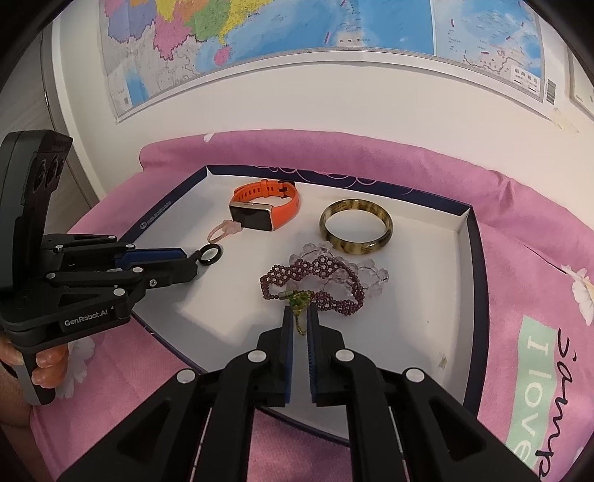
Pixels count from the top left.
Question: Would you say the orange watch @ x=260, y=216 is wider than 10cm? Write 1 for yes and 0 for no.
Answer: 0

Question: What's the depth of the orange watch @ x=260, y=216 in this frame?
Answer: 18.8cm

